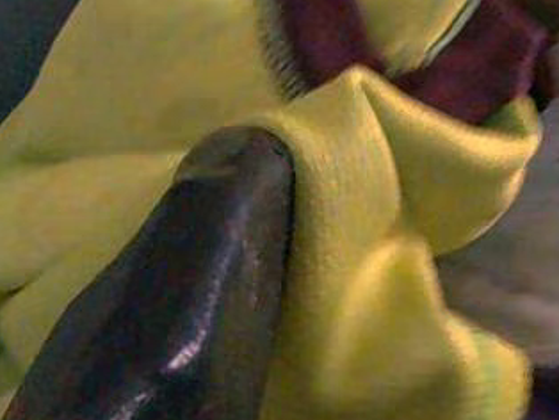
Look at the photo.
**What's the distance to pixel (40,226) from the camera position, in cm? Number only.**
21.3

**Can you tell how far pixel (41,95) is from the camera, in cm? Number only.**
23.4

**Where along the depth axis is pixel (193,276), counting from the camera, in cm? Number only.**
6.7

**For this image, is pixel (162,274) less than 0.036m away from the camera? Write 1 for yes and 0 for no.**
0

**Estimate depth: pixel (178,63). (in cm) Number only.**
20.2

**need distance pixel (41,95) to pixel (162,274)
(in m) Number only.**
0.183

